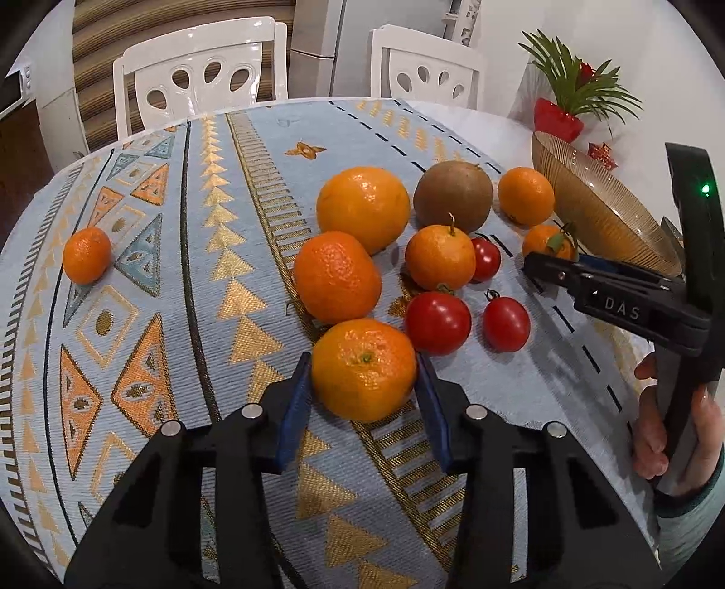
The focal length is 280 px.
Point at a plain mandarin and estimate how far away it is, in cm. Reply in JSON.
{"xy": [364, 369], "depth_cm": 9.8}
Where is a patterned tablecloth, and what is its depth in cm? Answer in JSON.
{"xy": [181, 272], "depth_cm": 14.9}
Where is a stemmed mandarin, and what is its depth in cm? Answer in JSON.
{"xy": [439, 258], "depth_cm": 14.5}
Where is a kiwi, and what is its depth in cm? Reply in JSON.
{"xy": [453, 195], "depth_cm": 17.0}
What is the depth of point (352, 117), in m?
0.34
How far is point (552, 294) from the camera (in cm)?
18.8
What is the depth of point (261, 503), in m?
0.04
